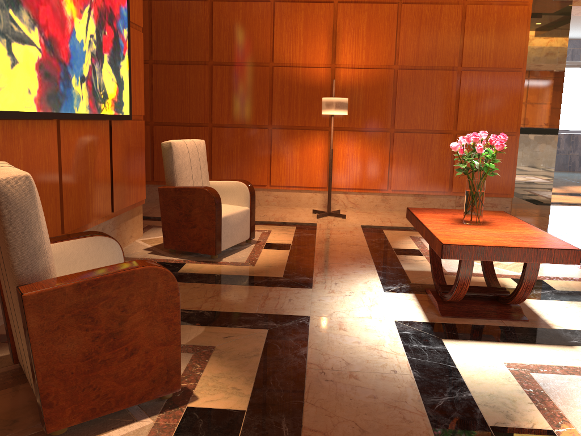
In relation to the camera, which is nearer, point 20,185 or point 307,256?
point 20,185

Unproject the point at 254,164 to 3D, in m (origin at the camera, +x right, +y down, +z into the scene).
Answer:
(-0.48, -0.45, 6.73)

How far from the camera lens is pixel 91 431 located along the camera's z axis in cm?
187

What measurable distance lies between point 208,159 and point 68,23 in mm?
3648

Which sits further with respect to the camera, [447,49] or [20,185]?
[447,49]

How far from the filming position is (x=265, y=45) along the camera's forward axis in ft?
21.3

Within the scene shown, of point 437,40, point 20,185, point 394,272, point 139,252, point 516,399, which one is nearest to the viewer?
point 20,185

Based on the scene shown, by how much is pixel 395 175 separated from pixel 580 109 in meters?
9.79

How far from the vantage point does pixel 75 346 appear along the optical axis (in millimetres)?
1789

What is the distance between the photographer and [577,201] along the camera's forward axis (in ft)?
26.5

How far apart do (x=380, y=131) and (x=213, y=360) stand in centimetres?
472

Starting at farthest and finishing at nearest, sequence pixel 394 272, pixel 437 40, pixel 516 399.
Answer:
pixel 437 40 > pixel 394 272 > pixel 516 399

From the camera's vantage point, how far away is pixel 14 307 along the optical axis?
192cm

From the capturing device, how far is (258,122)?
6.65 m

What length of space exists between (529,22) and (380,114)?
2133 millimetres

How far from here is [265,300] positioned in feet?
10.7

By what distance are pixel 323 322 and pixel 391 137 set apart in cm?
411

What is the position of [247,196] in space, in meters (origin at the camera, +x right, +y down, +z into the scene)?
(-0.40, -0.01, 4.66)

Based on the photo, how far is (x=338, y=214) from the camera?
6.16 m

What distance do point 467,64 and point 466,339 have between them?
14.9 ft

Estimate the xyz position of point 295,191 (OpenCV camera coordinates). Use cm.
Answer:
(7, -8, 681)

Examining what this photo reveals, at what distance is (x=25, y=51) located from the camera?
8.97 ft
